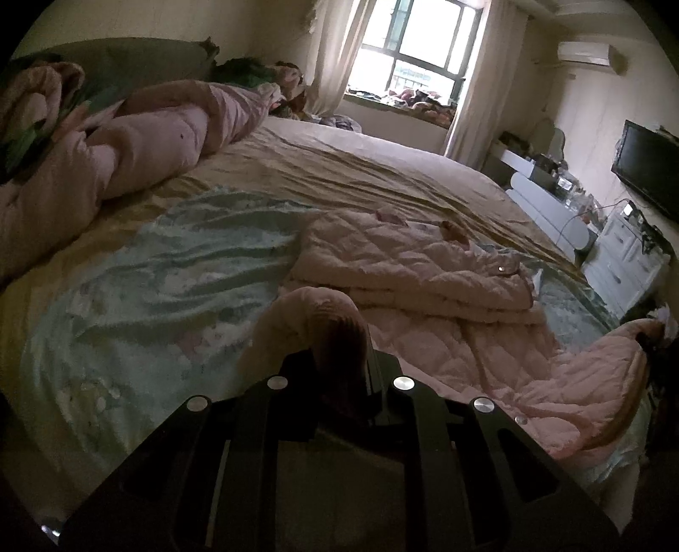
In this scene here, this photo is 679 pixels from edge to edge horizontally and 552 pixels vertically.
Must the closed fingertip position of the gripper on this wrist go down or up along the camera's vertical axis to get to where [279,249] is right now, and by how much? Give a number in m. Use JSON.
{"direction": "up", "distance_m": 0.074}

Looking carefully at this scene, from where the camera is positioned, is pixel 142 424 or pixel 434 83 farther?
pixel 434 83

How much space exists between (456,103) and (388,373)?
3.14m

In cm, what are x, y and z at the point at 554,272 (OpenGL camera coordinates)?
(68.7, -0.7, -62.6)

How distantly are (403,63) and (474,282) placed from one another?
344.3 cm

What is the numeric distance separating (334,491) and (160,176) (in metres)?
0.76

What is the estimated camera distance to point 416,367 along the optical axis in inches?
11.33

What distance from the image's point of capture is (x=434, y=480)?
3.9cm

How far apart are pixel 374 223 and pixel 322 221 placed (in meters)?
0.09

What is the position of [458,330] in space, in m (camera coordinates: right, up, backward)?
(0.182, -0.092, -0.366)

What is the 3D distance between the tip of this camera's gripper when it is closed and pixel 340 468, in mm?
178

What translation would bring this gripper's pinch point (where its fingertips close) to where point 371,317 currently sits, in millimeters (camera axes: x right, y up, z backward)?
(42, -27, -210)

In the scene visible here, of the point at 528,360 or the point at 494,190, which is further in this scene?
the point at 494,190

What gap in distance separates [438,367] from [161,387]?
12.88 inches

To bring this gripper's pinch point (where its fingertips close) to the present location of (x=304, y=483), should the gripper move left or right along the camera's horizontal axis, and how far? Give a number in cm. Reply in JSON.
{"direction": "left", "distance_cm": 3.4}

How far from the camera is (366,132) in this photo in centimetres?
252.2

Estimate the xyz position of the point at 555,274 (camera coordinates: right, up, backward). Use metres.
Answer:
(0.689, -0.011, -0.623)

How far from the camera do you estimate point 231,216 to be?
509mm

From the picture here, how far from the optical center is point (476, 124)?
219.9 centimetres

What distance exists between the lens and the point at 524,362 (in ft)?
1.07

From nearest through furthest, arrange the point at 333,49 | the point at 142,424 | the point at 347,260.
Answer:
the point at 142,424
the point at 347,260
the point at 333,49

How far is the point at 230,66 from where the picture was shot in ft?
4.47

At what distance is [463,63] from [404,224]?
3.48 metres

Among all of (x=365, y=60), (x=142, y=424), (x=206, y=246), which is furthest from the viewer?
(x=365, y=60)

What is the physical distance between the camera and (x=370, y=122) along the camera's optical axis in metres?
2.47

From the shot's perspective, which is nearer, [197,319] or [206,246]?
[197,319]

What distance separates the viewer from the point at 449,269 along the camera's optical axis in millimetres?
423
